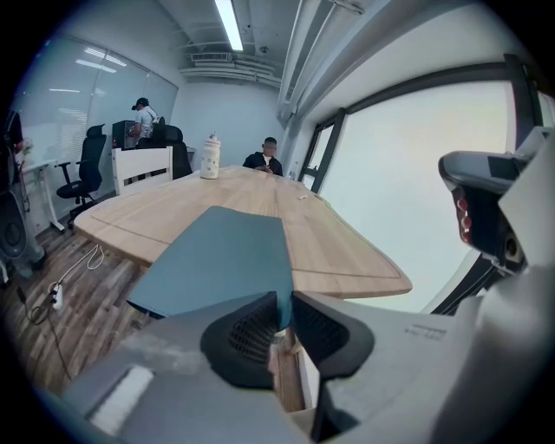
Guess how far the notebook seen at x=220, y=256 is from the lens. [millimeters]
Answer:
146 mm
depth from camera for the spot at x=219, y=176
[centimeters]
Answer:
60.6 cm
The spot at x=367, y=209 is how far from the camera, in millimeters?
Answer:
865 mm
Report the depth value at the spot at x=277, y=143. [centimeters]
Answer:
292.2 cm
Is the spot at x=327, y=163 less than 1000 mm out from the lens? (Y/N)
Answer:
N
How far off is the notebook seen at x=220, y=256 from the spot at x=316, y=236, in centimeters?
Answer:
22.8 cm
